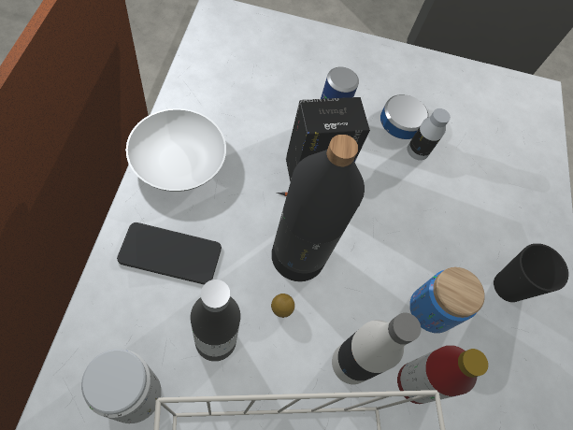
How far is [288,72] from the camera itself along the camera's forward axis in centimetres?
94.1

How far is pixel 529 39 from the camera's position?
1669 mm

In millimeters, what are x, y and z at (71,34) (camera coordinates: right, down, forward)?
(-399, -336, 882)

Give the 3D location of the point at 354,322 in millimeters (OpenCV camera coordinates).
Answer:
(105, 165, 735)

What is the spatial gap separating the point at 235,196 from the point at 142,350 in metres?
0.28

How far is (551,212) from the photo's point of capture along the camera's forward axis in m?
0.87

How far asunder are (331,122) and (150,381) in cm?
42.0

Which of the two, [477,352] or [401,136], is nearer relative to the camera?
[477,352]

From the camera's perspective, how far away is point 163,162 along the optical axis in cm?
81.0

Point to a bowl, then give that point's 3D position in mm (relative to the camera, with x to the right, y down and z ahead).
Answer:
(176, 150), at (-191, -112, 824)

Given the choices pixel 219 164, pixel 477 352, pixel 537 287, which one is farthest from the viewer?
pixel 219 164

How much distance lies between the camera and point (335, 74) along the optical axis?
0.78 metres

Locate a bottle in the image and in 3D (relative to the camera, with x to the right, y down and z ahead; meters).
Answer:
(317, 209), at (0.035, -0.006, 0.542)

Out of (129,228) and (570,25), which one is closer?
(129,228)

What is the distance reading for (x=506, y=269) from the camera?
0.75 meters

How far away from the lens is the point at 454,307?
0.66 metres

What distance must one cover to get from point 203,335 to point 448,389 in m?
0.30

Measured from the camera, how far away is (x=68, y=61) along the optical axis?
0.90m

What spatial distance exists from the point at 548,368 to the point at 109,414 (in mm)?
637
